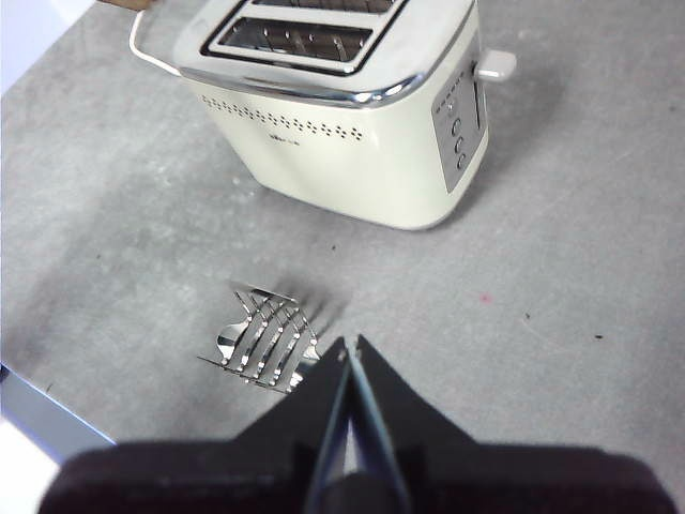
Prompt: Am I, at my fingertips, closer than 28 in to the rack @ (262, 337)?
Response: Yes.

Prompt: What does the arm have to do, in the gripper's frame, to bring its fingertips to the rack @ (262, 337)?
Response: Left 3.3 in, down 6.5 in, forward 11.5 in.

